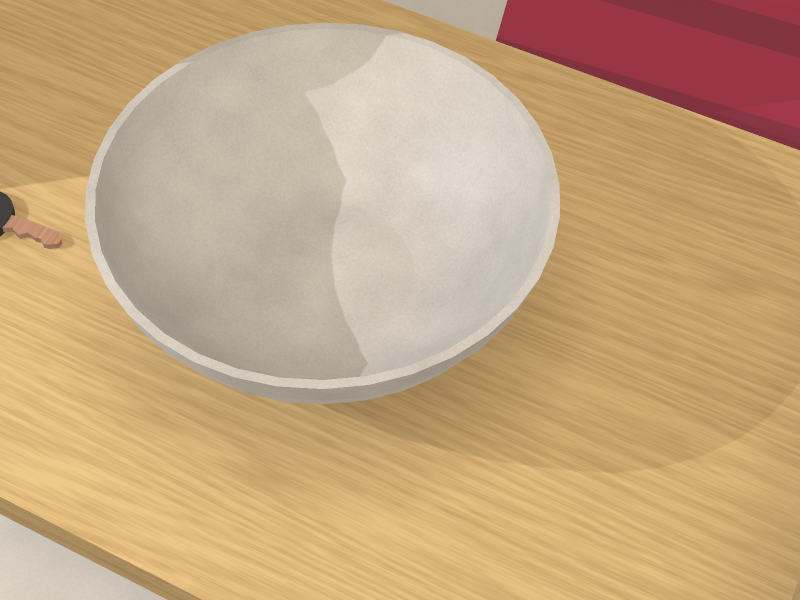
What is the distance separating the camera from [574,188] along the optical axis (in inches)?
18.70

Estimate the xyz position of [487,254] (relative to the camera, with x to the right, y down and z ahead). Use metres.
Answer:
(0.029, -0.015, 0.437)

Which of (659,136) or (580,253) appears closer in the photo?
(580,253)

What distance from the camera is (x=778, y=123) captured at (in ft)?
1.701

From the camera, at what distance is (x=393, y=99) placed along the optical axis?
462 millimetres

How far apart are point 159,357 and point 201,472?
0.151 ft

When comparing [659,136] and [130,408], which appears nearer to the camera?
[130,408]

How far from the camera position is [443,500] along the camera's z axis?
40.1 centimetres

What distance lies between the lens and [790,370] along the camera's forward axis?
43.1cm

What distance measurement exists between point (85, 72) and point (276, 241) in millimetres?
117

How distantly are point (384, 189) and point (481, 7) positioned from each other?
0.423 ft

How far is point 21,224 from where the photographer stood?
45.7cm

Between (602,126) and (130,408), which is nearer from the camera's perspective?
(130,408)

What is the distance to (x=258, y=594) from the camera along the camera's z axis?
38.3 centimetres

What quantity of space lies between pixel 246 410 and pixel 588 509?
0.371ft

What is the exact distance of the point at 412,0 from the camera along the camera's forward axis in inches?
21.88

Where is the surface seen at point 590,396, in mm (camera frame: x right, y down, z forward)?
(62, 32, 424)
